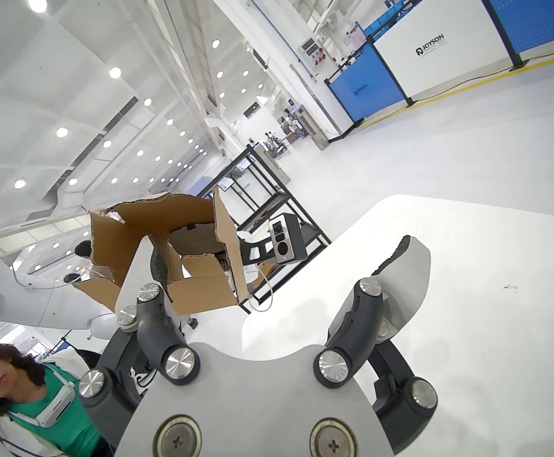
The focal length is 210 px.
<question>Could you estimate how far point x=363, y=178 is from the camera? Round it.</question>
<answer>Roughly 2.3 meters.</answer>
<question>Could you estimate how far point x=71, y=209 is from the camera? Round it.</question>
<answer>Roughly 4.7 meters.</answer>
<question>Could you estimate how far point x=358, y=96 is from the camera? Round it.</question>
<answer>Roughly 3.5 meters.</answer>
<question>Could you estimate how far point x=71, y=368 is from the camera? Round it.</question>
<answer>Roughly 0.7 meters.</answer>
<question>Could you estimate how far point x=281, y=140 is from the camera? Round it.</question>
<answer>Roughly 5.3 meters.</answer>
